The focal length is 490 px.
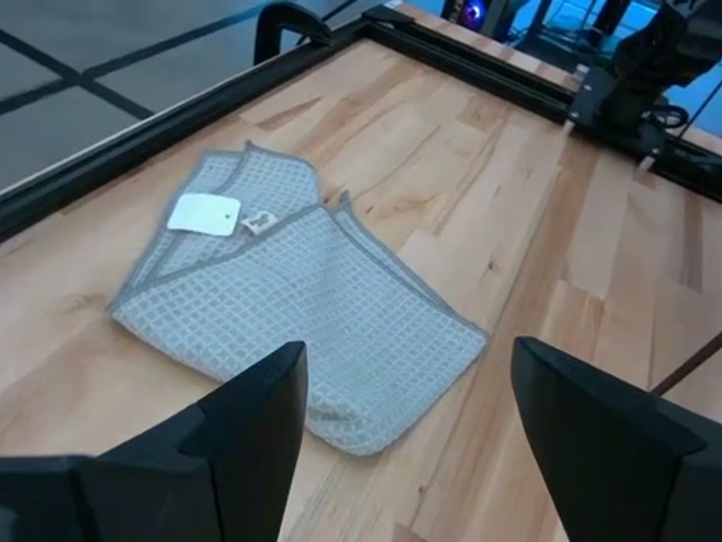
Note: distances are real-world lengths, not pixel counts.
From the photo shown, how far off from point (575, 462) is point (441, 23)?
832 millimetres

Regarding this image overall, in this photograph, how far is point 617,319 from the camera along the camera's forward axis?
41.7 cm

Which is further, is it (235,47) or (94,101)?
(235,47)

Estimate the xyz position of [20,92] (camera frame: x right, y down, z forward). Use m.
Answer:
(-1.319, -0.690, 1.879)

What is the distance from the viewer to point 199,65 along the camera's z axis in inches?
91.19

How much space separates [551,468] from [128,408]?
0.257m

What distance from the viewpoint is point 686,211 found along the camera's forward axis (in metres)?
0.568

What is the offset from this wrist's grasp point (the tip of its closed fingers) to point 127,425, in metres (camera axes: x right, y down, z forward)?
(-0.142, 0.066, 0.162)

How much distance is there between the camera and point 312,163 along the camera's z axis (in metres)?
0.474

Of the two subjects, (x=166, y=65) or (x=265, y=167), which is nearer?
(x=265, y=167)

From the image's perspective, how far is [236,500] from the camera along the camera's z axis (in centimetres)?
6.4

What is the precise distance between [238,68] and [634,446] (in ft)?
8.516

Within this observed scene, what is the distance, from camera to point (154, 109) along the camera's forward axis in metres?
1.997

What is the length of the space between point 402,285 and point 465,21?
2.543 metres

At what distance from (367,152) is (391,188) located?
5.9 centimetres

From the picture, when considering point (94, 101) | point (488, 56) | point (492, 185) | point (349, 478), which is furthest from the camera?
point (94, 101)

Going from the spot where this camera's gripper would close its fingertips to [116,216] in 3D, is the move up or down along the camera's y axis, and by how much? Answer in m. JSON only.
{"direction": "up", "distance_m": 0.062}

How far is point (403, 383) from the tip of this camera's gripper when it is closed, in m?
0.214

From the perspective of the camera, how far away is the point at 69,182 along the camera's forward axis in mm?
370

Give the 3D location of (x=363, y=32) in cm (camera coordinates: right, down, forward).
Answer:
(0.3, -33.9, 69.5)

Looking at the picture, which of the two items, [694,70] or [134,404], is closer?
[134,404]

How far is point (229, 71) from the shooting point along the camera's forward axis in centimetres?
233.1

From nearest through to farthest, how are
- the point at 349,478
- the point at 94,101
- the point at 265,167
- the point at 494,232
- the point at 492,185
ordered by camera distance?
the point at 349,478, the point at 265,167, the point at 494,232, the point at 492,185, the point at 94,101

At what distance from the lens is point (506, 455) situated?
308 millimetres

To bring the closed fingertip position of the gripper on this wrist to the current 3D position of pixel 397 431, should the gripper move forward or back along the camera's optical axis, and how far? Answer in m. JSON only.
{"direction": "forward", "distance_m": 0.178}

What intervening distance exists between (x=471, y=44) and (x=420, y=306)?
0.555 metres

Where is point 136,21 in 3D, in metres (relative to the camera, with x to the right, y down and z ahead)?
(-1.140, -1.261, 2.466)
